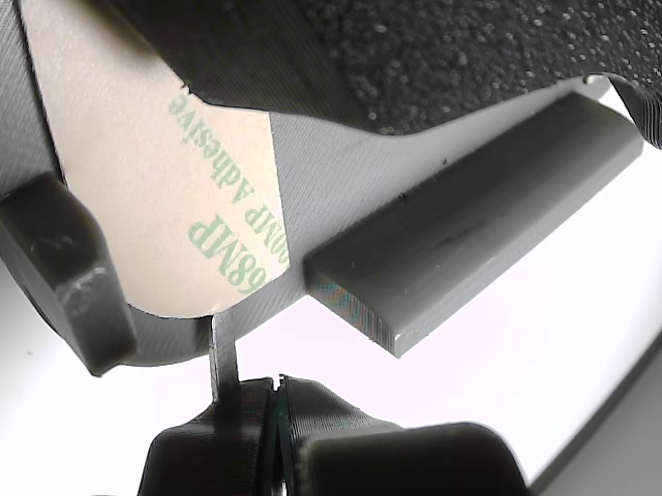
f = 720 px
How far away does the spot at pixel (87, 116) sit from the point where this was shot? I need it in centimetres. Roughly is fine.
8cm
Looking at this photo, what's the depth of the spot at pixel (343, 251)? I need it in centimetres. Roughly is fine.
12cm
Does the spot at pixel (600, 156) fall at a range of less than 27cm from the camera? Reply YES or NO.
YES
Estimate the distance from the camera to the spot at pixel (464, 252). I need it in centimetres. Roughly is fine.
12cm
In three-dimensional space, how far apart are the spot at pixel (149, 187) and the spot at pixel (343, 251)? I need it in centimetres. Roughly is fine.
4cm
